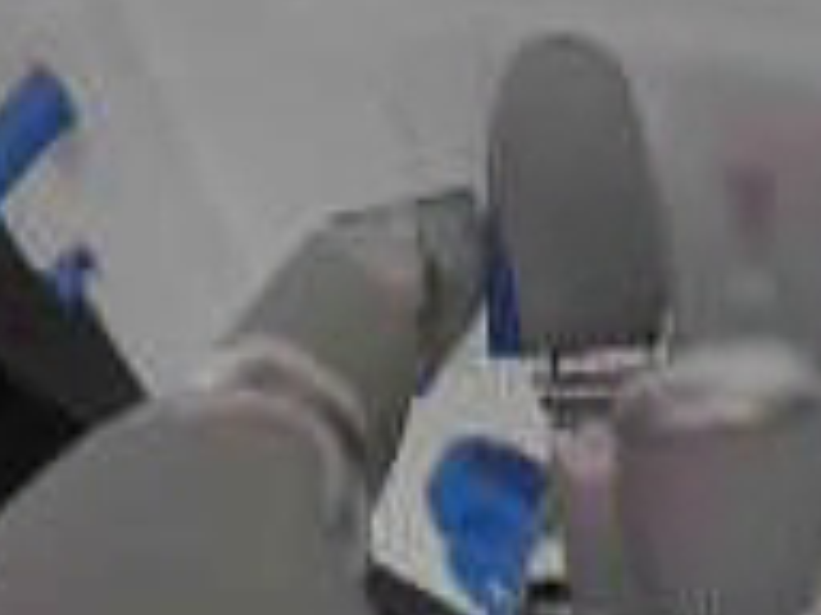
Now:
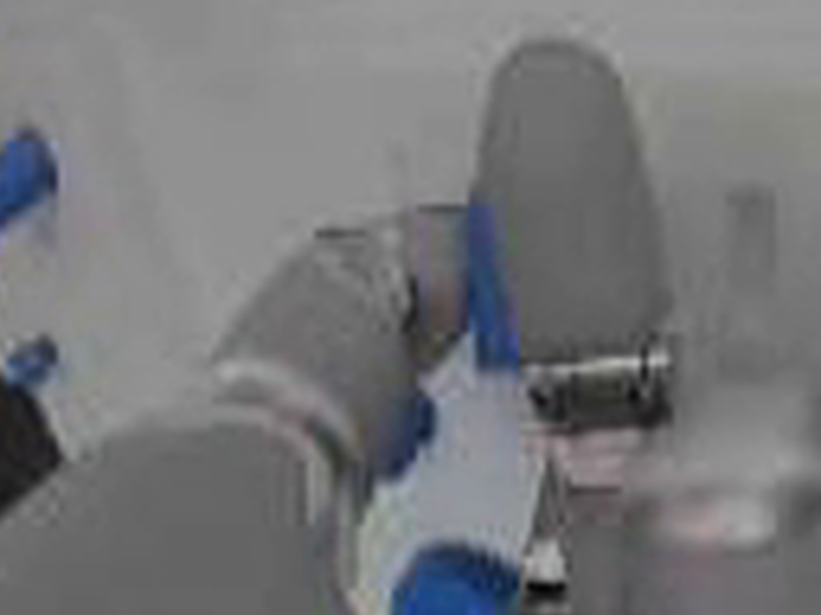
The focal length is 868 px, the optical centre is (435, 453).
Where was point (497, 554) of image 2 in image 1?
[533, 458]
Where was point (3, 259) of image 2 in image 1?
[32, 192]
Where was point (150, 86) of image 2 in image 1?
[157, 26]
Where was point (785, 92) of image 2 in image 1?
[782, 87]
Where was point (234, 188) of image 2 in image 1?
[249, 121]
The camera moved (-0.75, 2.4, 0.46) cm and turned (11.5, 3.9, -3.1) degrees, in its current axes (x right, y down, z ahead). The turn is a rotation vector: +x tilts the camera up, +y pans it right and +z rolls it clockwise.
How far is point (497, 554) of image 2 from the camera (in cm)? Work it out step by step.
In image 1: (533, 458)
Lens distortion: too large to triangulate
Depth by eye ≈ 20.6 cm
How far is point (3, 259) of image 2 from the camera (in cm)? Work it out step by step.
In image 1: (32, 192)
Lens distortion: too large to triangulate
Depth by eye ≈ 26.0 cm
